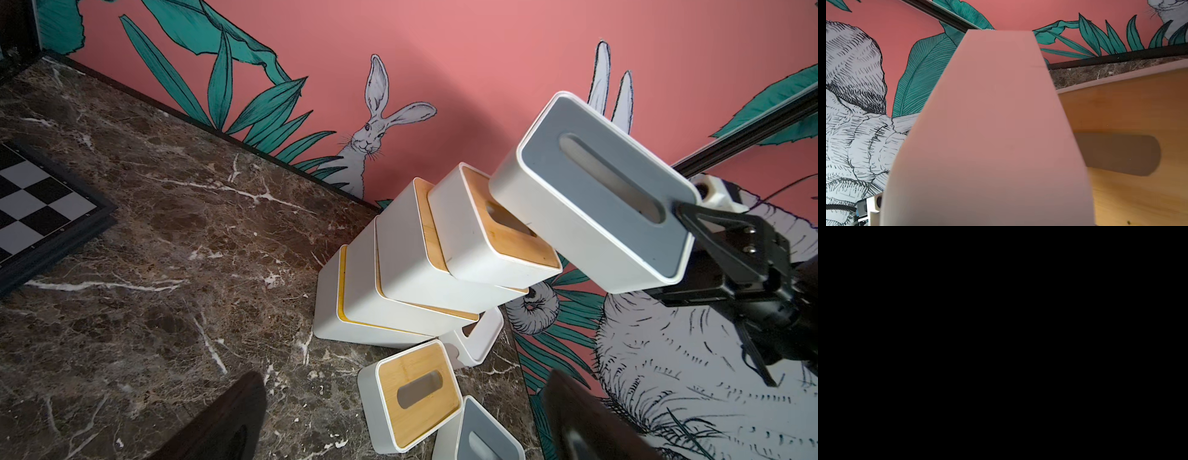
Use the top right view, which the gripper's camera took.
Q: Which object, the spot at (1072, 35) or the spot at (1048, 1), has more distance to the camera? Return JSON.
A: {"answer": "spot at (1072, 35)"}
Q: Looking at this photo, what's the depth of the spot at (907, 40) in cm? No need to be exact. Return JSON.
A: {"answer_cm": 68}
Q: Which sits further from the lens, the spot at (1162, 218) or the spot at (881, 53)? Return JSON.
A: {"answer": "spot at (881, 53)"}
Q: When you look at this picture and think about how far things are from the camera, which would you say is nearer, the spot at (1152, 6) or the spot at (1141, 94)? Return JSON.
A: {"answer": "spot at (1141, 94)"}
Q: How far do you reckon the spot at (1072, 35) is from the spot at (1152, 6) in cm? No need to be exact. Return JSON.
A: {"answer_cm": 21}
